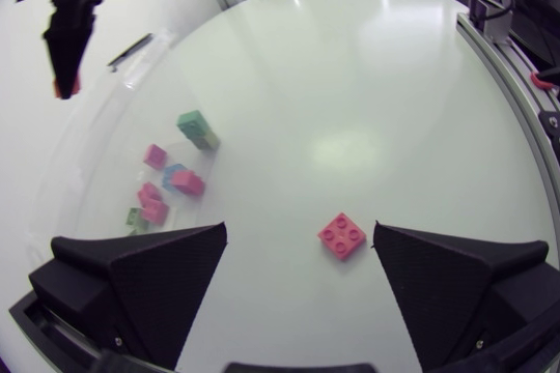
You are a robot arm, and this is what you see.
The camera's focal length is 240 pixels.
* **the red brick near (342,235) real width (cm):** 3
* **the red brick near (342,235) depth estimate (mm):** 199
